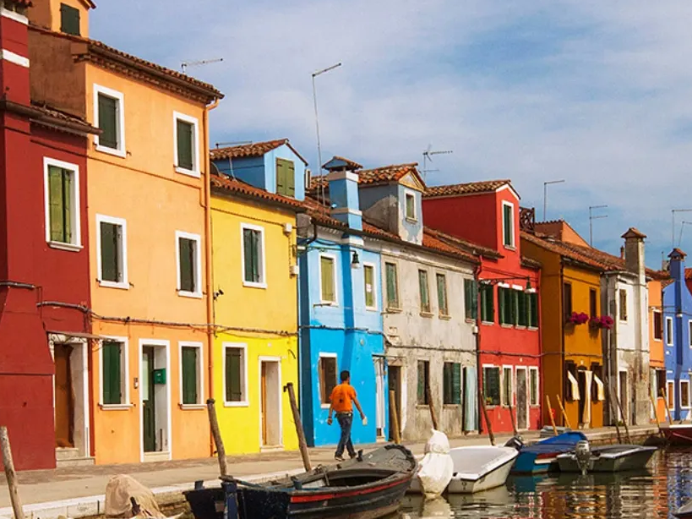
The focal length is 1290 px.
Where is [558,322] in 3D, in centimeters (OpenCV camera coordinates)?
(727, 215, 4375)

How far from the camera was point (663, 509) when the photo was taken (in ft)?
69.2

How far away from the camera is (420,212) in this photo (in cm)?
3655

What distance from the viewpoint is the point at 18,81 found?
22407 mm

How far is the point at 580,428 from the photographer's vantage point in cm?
4477

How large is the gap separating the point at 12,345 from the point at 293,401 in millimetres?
4695

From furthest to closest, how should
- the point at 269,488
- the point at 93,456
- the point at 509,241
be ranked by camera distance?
the point at 509,241, the point at 93,456, the point at 269,488

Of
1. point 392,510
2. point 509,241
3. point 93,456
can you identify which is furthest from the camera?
point 509,241

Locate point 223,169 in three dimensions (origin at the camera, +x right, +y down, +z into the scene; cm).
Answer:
(-290, -214, 3083)

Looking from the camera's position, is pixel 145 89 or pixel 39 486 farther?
pixel 145 89

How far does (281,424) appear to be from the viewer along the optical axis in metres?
29.4

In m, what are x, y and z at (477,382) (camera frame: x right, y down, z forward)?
(3.98, 3.72, 38.87)

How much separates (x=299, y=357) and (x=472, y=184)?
1324 cm

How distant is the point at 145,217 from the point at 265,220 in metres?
4.28

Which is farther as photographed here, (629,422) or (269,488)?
(629,422)

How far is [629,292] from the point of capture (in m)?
50.1

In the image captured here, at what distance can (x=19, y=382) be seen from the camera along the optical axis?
845 inches

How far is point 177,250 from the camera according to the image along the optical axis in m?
26.4

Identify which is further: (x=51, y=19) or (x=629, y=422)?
(x=629, y=422)

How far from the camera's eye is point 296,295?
30.2 meters

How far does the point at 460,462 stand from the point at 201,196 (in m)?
7.81

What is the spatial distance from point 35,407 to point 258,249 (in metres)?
8.44

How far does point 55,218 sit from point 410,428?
14198 millimetres
